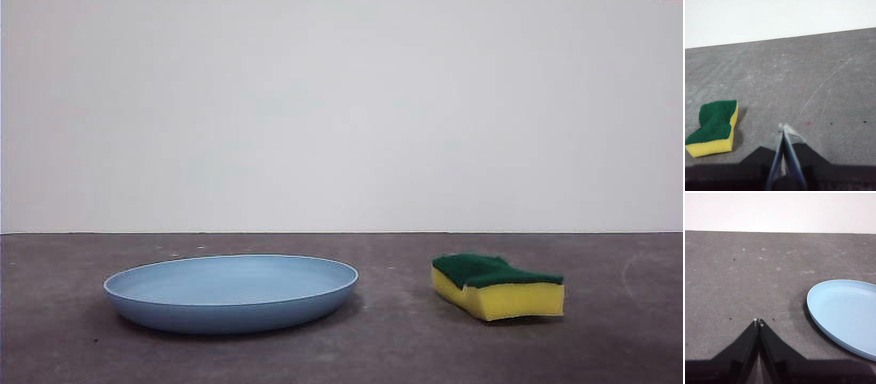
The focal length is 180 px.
the plate at [850, 314] from gripper fingertips: 0.264 meters
